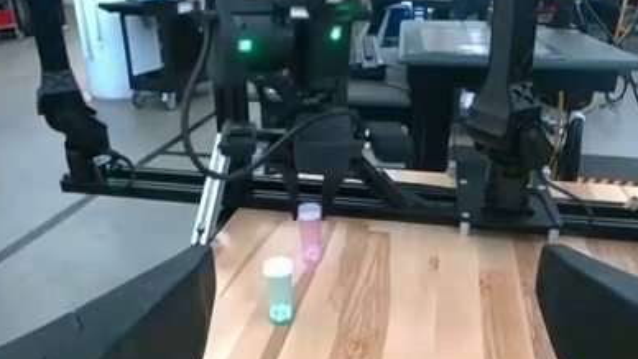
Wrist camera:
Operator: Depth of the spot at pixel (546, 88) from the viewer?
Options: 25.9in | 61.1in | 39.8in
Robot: 39.8in
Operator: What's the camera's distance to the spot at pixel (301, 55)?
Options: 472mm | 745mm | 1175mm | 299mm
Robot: 472mm
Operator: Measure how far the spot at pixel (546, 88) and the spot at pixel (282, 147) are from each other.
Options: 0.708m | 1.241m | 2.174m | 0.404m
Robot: 0.708m
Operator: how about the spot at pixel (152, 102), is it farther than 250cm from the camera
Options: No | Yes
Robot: Yes
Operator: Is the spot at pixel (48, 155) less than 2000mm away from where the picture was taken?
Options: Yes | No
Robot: No
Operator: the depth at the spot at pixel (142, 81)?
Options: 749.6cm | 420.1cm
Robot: 420.1cm
